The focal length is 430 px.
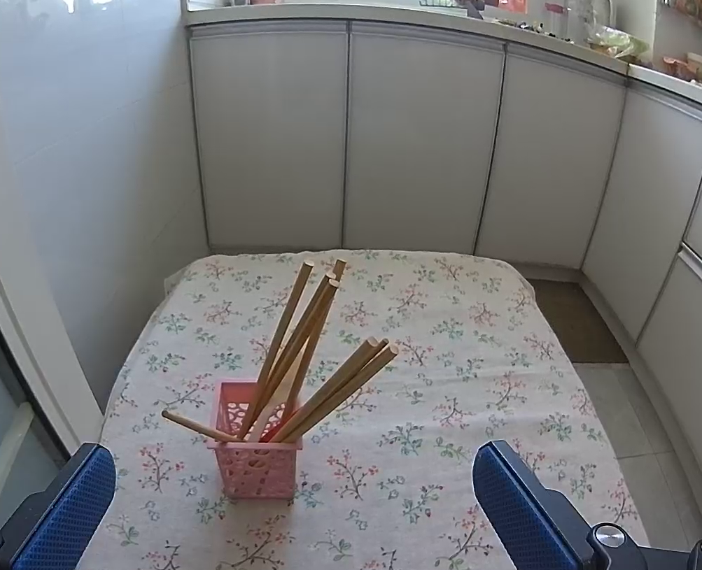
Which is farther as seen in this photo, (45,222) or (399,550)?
(45,222)

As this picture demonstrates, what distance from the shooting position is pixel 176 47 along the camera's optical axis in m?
0.851

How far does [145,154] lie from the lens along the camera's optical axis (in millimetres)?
773

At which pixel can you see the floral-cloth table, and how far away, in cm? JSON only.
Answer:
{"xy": [364, 566], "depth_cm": 32.9}

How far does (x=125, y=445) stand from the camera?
1.292 ft

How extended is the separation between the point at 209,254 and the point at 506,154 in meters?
0.919

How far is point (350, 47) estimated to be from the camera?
950mm

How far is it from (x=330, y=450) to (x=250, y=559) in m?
0.147

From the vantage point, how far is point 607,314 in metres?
1.189

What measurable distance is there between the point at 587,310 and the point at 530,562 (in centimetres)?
140.1

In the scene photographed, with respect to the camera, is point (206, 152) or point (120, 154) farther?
point (206, 152)

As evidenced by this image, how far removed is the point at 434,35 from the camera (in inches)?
36.78

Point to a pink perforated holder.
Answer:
(257, 441)

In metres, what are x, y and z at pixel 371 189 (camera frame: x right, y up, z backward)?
(0.059, 0.262, -1.164)

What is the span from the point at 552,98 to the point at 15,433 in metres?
1.293

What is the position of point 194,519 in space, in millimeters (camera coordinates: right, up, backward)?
(-144, -222, -344)

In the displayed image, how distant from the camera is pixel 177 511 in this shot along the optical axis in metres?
0.348

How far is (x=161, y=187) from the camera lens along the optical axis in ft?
2.835

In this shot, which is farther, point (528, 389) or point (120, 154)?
point (120, 154)
